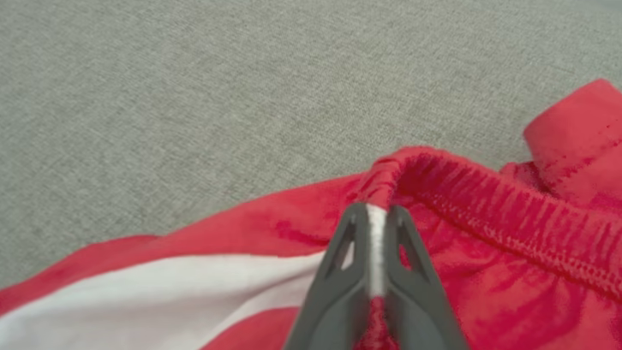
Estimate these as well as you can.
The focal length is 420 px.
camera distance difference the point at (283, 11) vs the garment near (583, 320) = 4 inches
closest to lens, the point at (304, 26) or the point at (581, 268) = the point at (581, 268)
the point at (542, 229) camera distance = 4 inches
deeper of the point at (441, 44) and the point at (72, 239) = the point at (441, 44)
